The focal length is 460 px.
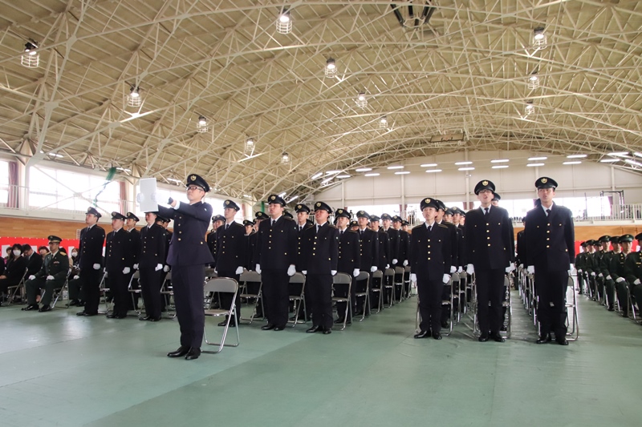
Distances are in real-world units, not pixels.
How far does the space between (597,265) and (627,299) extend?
3.30 metres

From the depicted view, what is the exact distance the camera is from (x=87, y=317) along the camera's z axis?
8.40m

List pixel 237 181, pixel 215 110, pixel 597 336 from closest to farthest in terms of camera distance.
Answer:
pixel 597 336, pixel 215 110, pixel 237 181

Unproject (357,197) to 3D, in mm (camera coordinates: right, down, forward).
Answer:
(3086, -1357, 38656)

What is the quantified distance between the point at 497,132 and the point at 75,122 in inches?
1047

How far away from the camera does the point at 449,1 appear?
16516 millimetres

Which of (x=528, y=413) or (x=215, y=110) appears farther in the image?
(x=215, y=110)

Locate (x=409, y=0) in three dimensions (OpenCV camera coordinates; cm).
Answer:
(276, -664, 1423)

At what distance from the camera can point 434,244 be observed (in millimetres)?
6102

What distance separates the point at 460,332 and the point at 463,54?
1636 cm

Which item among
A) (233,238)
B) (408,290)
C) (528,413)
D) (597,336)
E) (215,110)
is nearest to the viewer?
(528,413)

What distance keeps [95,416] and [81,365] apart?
1757mm

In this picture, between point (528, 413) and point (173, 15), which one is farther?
point (173, 15)

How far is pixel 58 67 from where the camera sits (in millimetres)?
16250

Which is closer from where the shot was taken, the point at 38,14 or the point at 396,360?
the point at 396,360

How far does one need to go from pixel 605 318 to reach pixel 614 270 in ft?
4.89

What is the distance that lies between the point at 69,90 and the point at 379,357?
1822 cm

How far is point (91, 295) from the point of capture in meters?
8.65

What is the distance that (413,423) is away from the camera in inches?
116

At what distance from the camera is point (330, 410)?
3.21 metres

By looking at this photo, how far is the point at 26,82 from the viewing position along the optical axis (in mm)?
17188

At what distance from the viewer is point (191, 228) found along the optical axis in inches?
201

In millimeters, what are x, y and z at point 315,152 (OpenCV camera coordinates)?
(-351, -4109, 30812)
